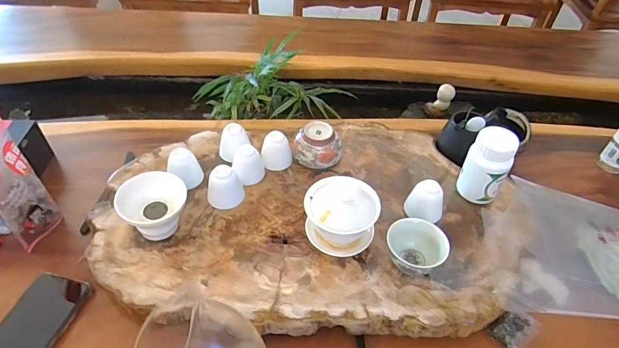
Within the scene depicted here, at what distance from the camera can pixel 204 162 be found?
611 mm

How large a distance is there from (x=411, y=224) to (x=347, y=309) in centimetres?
13.0

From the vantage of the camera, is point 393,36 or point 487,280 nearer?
point 487,280

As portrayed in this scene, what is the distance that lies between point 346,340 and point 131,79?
0.819m

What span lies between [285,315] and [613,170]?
24.97 inches

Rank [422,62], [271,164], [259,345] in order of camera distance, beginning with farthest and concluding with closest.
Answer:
[422,62], [271,164], [259,345]

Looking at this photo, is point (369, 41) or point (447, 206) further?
point (369, 41)

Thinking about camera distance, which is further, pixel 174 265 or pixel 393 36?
pixel 393 36

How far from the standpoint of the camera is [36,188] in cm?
53.0

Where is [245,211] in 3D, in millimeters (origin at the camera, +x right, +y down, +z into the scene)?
(-91, 53, 550)

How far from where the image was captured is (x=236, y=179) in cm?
54.0

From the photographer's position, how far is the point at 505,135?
0.508m

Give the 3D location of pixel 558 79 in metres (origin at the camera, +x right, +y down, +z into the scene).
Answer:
(0.576, -0.219, 0.894)

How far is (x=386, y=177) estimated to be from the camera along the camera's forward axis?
605 millimetres

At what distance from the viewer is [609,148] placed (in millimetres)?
672

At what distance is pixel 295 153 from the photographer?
2.011ft

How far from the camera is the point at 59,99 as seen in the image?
91.0 centimetres

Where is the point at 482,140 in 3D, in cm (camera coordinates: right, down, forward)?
(23.1, -4.5, 51.5)

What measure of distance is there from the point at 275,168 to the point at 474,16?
5.390ft

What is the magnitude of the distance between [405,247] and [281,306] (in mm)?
173

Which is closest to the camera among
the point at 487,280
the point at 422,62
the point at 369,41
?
the point at 487,280

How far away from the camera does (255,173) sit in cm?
58.5

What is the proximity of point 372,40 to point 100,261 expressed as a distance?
85.3 cm
